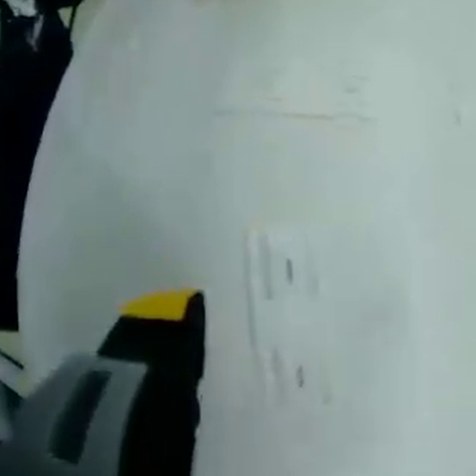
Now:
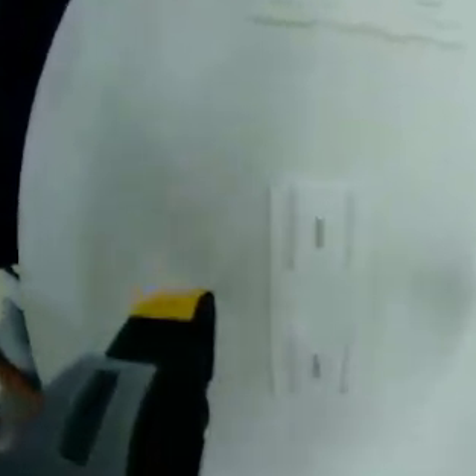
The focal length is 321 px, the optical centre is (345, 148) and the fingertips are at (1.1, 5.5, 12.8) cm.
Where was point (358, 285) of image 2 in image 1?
[324, 309]
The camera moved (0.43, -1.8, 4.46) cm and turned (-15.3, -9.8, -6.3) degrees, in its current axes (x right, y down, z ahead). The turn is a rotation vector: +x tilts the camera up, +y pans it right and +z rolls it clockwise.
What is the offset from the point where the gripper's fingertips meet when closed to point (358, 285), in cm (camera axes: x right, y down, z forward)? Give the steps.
Same point in image 1: (324, 309)
Lens distortion: too large to triangulate
Depth ≈ 12.6 cm
Right of the camera ≈ 0.5 cm
Down from the camera ≈ 5.8 cm
Offset = (right, down, depth) - fingertips = (0.5, 5.8, 12.6) - (1.1, 5.5, 12.8) = (-0.6, 0.3, -0.2) cm
Between the fingers? yes
